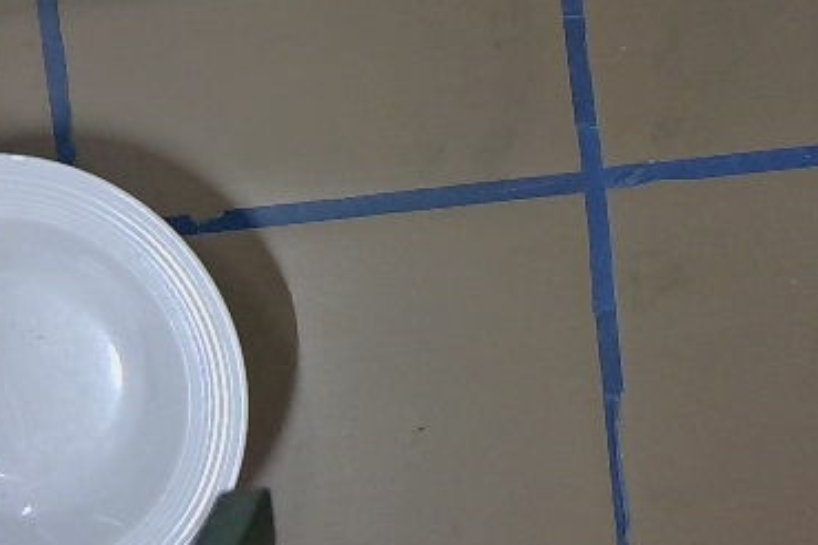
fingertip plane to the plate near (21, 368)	0.322 m.
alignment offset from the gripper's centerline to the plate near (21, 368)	Left 0.244 m; down 0.090 m.
